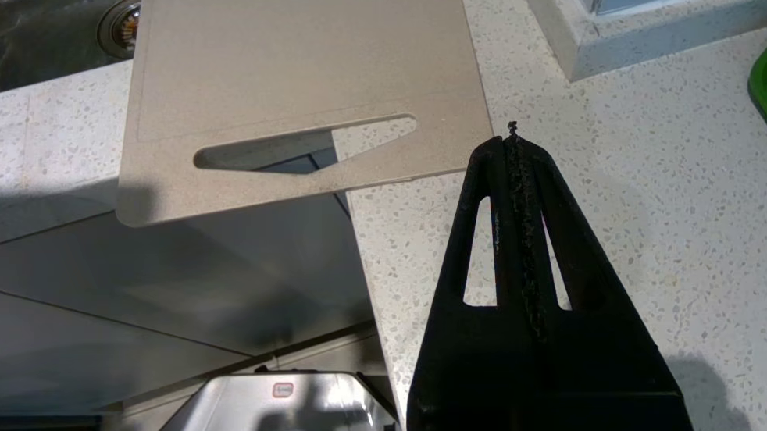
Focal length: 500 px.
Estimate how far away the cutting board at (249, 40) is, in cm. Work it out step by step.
True size ≈ 24.6 cm
Opposite edges: (134, 60), (461, 4)
Size in pixels = sqrt((461 - 134)^2 + (60 - 4)^2) = 332 px
Distance from the camera = focal length * true size / size in pixels = 500 * 24.6 / 332 = 37.0 cm
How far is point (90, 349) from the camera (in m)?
0.65
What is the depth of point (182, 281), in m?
0.53
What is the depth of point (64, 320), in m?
0.53
